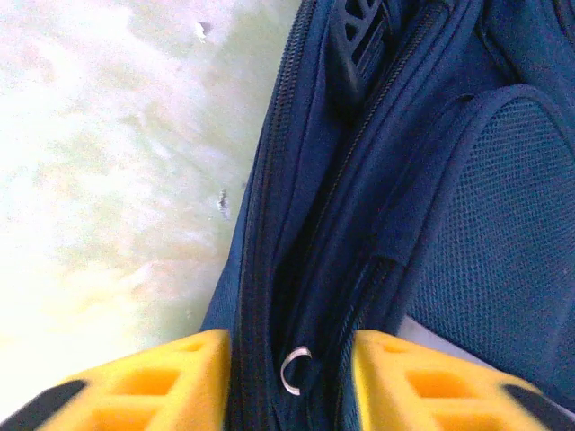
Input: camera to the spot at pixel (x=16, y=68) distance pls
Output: 4 inches
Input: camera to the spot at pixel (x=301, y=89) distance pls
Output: 4 inches
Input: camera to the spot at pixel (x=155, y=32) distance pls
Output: 4 inches
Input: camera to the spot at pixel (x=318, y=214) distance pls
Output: 4 inches
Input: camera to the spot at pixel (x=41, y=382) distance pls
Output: 4 inches
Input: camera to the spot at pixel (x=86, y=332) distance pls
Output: 4 inches
